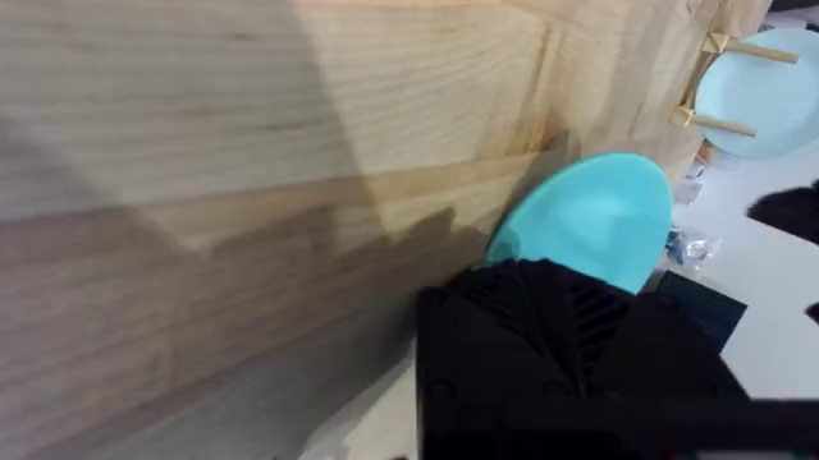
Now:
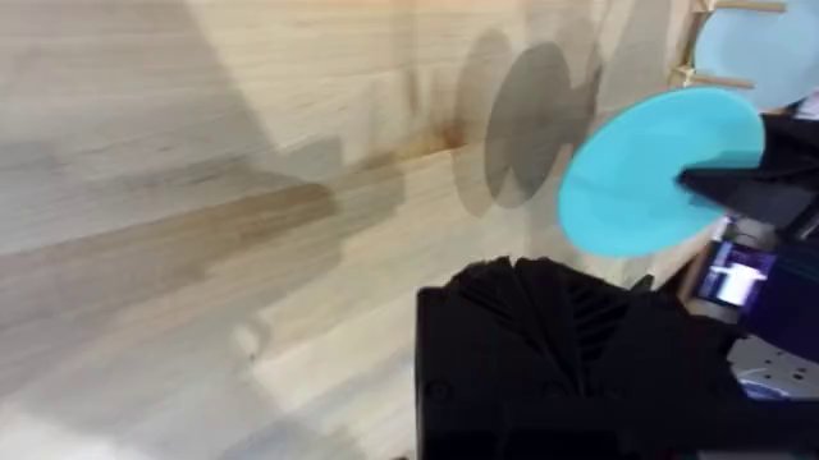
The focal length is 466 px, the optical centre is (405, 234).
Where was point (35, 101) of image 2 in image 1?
out of view
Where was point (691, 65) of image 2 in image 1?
[691, 106]
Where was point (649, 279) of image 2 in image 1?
hidden
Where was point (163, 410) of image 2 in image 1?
out of view
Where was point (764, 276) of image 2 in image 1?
hidden
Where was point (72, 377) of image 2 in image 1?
out of view
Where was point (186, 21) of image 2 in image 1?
out of view
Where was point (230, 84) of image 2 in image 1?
out of view
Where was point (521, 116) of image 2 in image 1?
[595, 125]
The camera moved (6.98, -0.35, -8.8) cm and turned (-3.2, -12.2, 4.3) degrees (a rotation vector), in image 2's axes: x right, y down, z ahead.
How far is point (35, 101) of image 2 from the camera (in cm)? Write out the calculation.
Same point in image 1: out of view, so can't triangulate
Depth by eye ≈ 13.0 cm
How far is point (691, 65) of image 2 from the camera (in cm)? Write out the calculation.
Same point in image 1: (691, 106)
Lens distortion: small
Without the rotation = (691, 106) rotated by (3.2, 12.2, -4.3) degrees = (845, 22)
Parallax in x = 845 - 691 = 154 px
Pixels from centre = 845 - 405 = 440 px
Depth = (focal length · move right - pixels from centre · move ahead) / parallax = (466 · 6.98 - 440 · (-8.8)) / 154 = (3252.68 - (-3872)) / 154 = 7124.68 / 154 = 46.3 cm
